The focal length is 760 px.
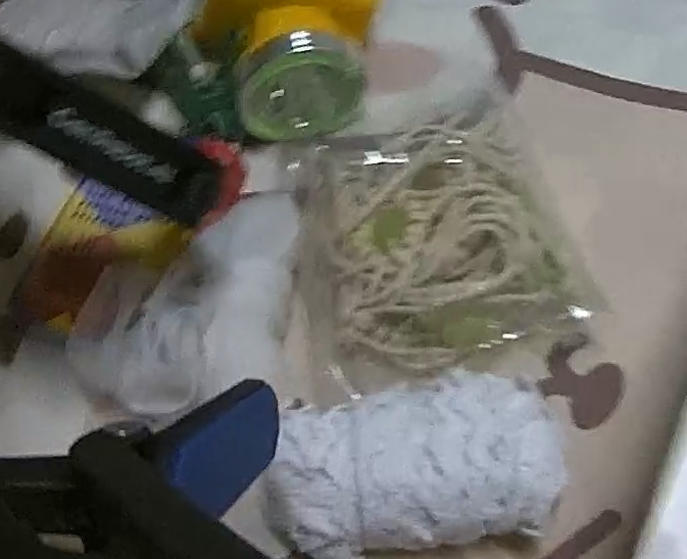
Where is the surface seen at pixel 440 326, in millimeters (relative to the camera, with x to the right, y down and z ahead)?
(29, 14, 226)

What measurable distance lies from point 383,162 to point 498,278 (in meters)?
0.061

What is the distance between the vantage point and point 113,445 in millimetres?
90

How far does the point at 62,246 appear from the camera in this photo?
0.900 ft

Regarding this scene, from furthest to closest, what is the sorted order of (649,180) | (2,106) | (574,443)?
(649,180) → (574,443) → (2,106)

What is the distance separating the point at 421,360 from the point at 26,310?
14.6 cm

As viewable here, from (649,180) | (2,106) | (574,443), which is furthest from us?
(649,180)

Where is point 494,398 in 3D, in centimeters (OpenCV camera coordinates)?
(4.0, 3.2, 19.9)

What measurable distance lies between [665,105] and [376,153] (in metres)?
0.117

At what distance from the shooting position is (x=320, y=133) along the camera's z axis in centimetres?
28.2

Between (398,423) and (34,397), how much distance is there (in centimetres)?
12.8

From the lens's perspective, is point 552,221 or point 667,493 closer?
point 667,493

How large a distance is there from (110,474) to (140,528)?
0.012 m

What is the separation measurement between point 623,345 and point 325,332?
9.4cm

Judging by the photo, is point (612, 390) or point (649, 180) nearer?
point (612, 390)

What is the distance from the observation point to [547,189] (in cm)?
26.3

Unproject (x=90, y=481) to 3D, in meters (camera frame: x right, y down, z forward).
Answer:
(-0.030, 0.023, 0.083)

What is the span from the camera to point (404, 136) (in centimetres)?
26.4

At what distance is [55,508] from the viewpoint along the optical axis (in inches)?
3.51

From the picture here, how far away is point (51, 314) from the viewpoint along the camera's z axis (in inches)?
10.25

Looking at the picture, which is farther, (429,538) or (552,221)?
(552,221)

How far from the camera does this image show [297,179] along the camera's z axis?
26.9 cm

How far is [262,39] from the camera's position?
0.272 metres
